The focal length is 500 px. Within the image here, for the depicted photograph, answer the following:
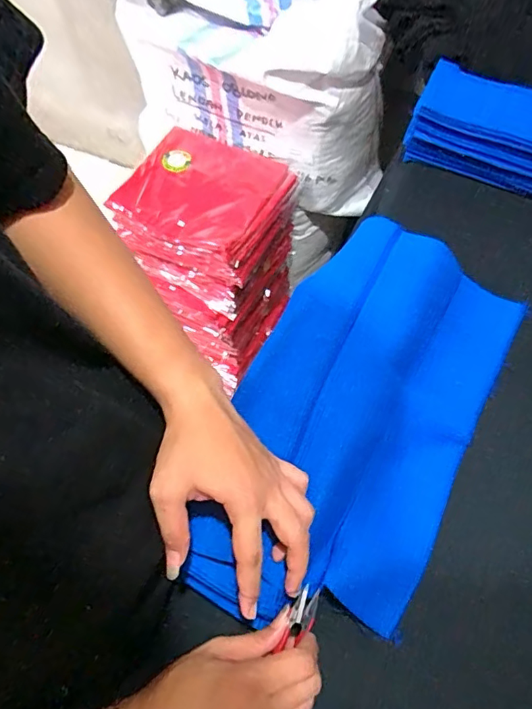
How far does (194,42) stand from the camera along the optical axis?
0.99 meters

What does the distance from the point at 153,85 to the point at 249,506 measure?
3.546 ft

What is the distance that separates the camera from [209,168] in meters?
1.14

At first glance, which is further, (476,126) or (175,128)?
(175,128)

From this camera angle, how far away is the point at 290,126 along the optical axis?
1.04m

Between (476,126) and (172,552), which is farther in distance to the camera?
(476,126)

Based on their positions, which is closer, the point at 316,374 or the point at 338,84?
the point at 316,374

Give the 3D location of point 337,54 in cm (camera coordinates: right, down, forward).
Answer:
(13.0, -49.7, 90.1)

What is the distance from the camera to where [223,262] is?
3.324 feet

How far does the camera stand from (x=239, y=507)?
36.9 cm

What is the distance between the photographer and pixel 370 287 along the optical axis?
0.66 m

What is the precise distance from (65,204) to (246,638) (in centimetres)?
36.4

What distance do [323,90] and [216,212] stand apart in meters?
0.30

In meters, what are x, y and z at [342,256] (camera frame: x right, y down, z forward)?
(0.102, -0.120, 0.653)

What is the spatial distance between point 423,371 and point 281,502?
0.35m

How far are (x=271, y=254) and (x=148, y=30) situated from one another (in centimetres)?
47.3

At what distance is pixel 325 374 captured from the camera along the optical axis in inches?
28.43

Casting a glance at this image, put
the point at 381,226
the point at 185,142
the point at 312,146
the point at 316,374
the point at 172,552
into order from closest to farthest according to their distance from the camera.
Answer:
the point at 172,552, the point at 381,226, the point at 316,374, the point at 312,146, the point at 185,142

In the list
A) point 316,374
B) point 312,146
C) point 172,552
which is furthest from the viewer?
point 312,146

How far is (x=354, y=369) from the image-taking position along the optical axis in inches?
27.69

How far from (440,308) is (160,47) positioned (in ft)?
2.60

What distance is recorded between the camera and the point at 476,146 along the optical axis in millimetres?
660

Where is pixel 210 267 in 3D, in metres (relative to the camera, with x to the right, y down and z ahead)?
(-0.101, -0.161, 1.041)
